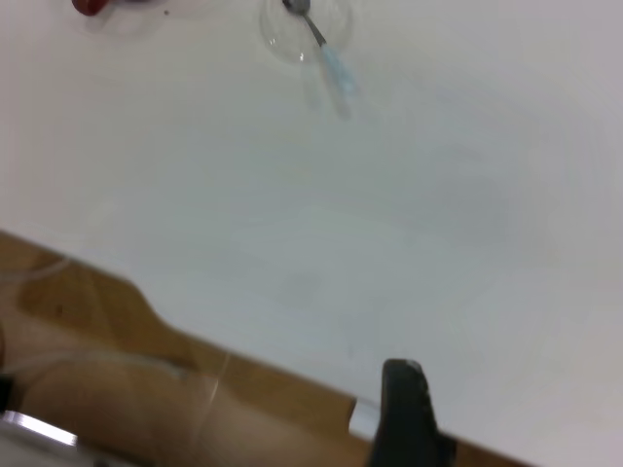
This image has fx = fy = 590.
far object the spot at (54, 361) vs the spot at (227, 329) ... the spot at (54, 361)
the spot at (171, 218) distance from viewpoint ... 50cm
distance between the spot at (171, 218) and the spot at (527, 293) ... 31cm
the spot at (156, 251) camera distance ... 49cm
